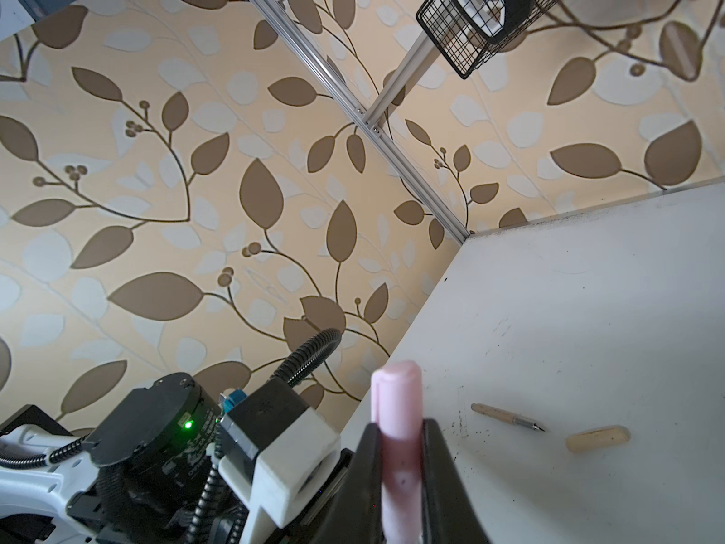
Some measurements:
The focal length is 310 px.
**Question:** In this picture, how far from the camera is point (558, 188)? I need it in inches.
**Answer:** Approximately 22.6 inches

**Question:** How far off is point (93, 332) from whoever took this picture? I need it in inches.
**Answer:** Approximately 26.0 inches

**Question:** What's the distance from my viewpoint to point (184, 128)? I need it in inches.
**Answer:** Approximately 28.2 inches

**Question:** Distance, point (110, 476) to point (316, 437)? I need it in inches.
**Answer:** Approximately 5.1 inches

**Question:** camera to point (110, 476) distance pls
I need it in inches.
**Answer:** Approximately 7.4 inches

